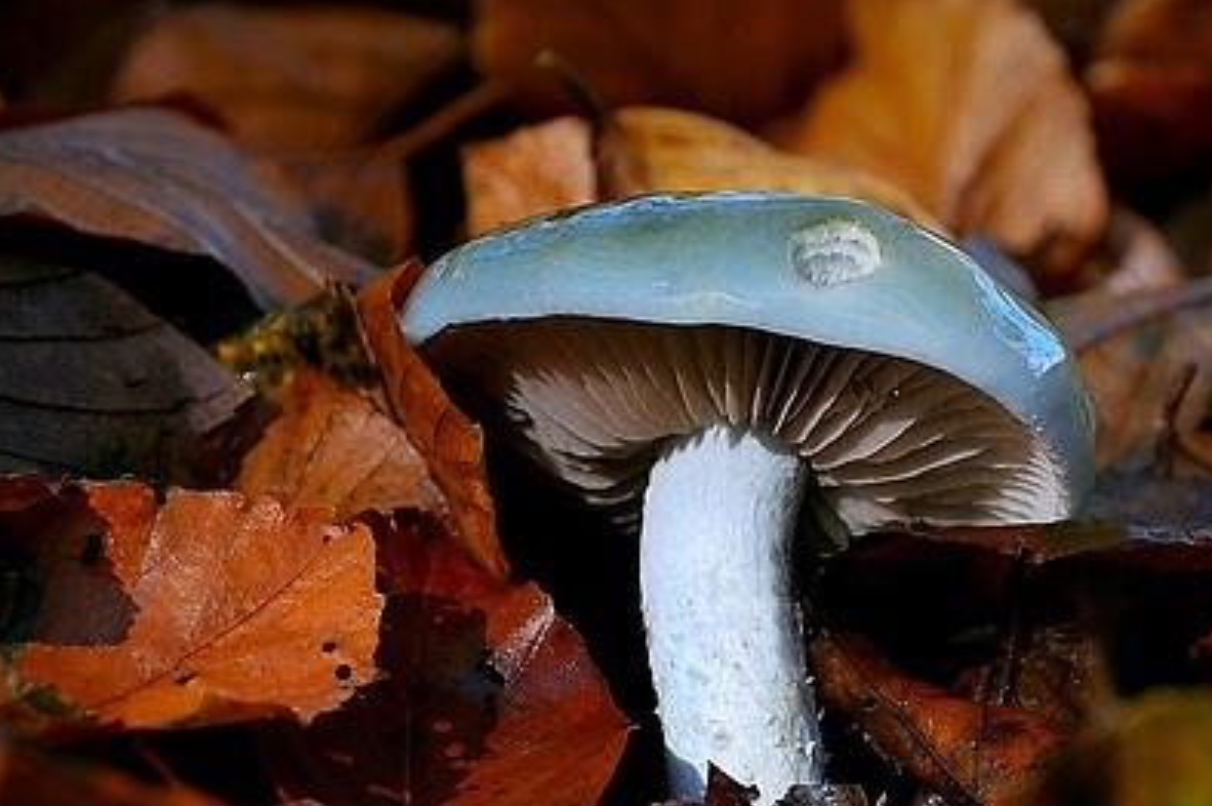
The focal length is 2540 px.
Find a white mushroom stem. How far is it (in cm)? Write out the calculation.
Pixel: (727, 613)
Edges: (712, 426), (761, 804)
Size in the image = √((761 − 712)² + (804 − 426)²) = 381 px
Physical size ≈ 2.9 cm
Distance = focal length × physical size ÷ size in the image = 2540 × 2.9 ÷ 381 = 19.3 cm
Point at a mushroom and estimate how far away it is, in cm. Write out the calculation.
Pixel: (752, 419)
Edges: (413, 296), (1065, 518)
Size in the image = √((1065 − 413)² + (518 − 296)²) = 689 px
Physical size ≈ 5.1 cm
Distance = focal length × physical size ÷ size in the image = 2540 × 5.1 ÷ 689 = 18.8 cm
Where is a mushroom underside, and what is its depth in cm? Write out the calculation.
Pixel: (764, 392)
Edges: (432, 361), (1059, 472)
Size in the image = √((1059 − 432)² + (472 − 361)²) = 637 px
Physical size ≈ 4.9 cm
Distance = focal length × physical size ÷ size in the image = 2540 × 4.9 ÷ 637 = 19.5 cm
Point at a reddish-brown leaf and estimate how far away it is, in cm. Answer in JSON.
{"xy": [662, 1], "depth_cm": 28.2}
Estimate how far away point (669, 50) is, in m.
0.286
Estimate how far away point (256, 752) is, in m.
0.177
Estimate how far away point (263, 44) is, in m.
0.282
